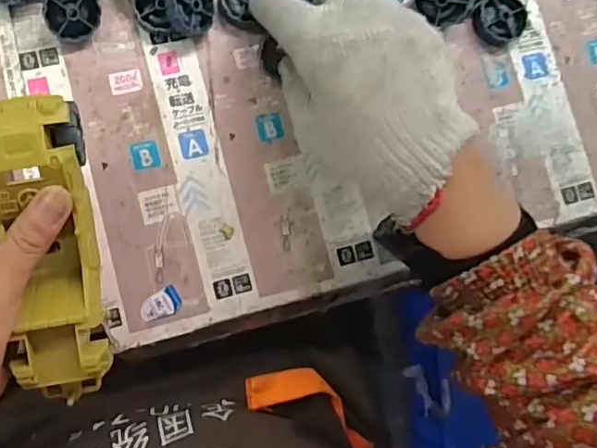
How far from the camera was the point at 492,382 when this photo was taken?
34.1 centimetres

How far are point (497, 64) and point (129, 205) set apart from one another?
312mm

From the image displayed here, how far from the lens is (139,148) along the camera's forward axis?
378 millimetres

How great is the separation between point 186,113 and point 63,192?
0.143 m

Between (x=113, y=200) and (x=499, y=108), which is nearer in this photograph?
(x=113, y=200)

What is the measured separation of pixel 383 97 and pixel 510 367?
16.2 centimetres

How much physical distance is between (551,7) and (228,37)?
26.8 centimetres

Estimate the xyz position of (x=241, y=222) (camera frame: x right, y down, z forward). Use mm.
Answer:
(-45, -1, 401)

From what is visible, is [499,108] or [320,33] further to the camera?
[499,108]

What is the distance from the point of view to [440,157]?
320 mm

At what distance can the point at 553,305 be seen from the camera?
1.065 ft

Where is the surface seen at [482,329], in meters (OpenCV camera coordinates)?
(0.092, 0.056, 0.328)

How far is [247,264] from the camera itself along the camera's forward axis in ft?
1.314

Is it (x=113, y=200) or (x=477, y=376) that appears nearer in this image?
(x=477, y=376)

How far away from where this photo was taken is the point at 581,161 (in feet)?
1.616

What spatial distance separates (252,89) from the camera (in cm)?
41.1

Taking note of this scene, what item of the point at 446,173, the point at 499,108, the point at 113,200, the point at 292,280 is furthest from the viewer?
the point at 499,108

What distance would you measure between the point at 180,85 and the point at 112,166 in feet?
0.255

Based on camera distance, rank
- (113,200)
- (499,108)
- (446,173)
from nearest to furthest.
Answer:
1. (446,173)
2. (113,200)
3. (499,108)

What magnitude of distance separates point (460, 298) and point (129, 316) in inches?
8.17

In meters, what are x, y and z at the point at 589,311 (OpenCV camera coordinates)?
(0.145, 0.045, 0.336)

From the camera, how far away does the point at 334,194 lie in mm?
427

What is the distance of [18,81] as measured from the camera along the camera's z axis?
349mm
